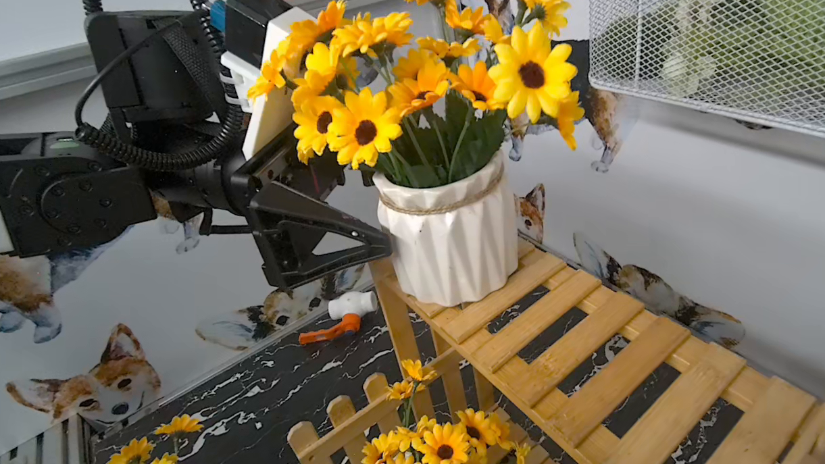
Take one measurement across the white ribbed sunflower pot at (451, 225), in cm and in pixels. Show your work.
Actual span ≈ 8.0 cm
Edge pixels: (392, 244), (515, 220)
Span in pixels = √((515 − 392)² + (244 − 220)²) = 125 px
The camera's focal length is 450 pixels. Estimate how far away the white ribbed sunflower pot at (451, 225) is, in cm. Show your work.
Depth = focal length × actual span ÷ span in pixels = 450 × 8.0 ÷ 125 = 28.8 cm
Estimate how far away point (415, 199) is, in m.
0.26
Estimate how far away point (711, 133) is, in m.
0.52
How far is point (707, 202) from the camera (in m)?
0.56
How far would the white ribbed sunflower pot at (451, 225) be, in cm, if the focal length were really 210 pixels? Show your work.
Depth = focal length × actual span ÷ span in pixels = 210 × 8.0 ÷ 125 = 13.4 cm
